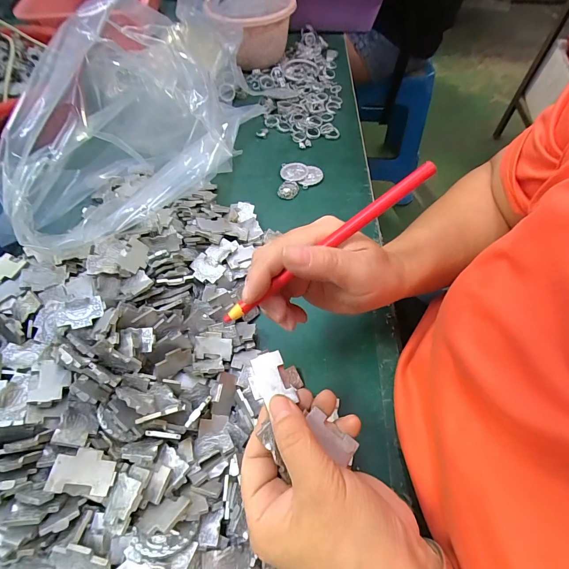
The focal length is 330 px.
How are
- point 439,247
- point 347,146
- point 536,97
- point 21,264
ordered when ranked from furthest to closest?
point 536,97
point 347,146
point 21,264
point 439,247

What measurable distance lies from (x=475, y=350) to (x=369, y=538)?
119 millimetres

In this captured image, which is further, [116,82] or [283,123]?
[283,123]

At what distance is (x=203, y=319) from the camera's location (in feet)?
0.998

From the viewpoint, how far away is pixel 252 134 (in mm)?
504

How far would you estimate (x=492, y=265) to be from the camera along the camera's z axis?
8.39 inches

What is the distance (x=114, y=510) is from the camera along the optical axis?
0.651 feet

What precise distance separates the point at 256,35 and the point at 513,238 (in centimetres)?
50.4

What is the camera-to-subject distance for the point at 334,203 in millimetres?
417

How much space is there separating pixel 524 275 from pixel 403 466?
17.5 cm

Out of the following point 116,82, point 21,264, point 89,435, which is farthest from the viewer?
point 116,82

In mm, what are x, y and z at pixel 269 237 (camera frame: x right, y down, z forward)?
(-17, -52, 369)

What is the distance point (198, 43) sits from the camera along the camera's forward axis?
513 mm

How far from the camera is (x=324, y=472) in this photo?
0.537 ft

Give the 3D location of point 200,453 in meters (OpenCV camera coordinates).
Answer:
(-0.059, 0.117, 0.231)

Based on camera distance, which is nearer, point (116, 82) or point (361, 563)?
point (361, 563)

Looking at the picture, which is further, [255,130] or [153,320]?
[255,130]

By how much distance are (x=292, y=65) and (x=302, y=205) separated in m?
0.303

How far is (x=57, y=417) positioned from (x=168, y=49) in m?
0.334

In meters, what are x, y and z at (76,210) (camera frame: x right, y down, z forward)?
(-0.262, -0.093, 0.419)

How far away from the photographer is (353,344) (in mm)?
323

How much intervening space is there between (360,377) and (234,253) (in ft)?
0.572

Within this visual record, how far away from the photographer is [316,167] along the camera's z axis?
1.475ft
